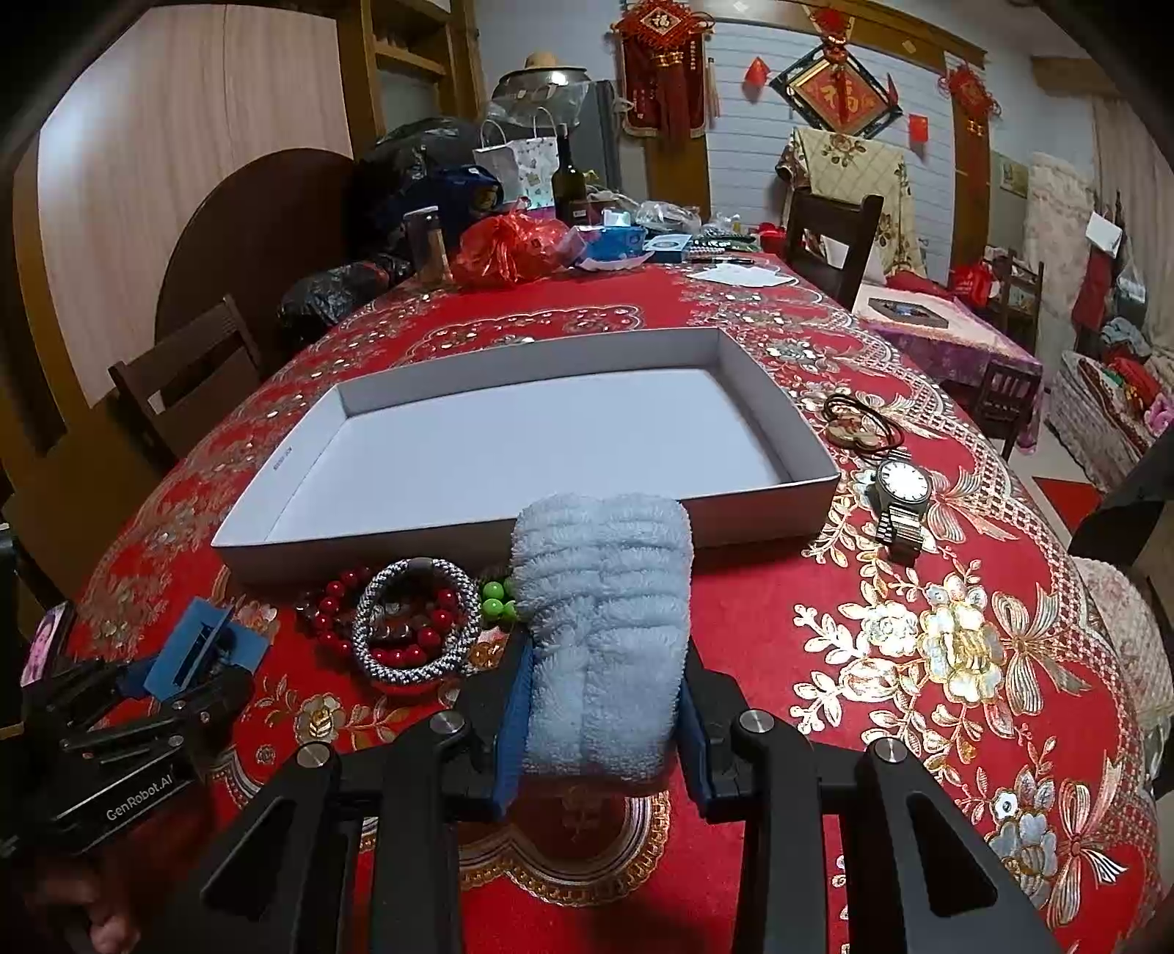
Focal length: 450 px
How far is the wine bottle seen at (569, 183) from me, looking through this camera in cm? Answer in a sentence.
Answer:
As far as I can tell, the wine bottle seen at (569, 183) is 80.6 cm from the camera.
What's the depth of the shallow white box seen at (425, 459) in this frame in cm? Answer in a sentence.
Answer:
Looking through the camera, the shallow white box seen at (425, 459) is about 29.0 cm away.
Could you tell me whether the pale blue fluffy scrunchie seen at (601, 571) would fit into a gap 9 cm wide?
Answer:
yep
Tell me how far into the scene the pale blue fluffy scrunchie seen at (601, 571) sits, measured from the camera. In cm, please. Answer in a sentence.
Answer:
The z-distance from the camera to the pale blue fluffy scrunchie seen at (601, 571) is 11.2 cm.
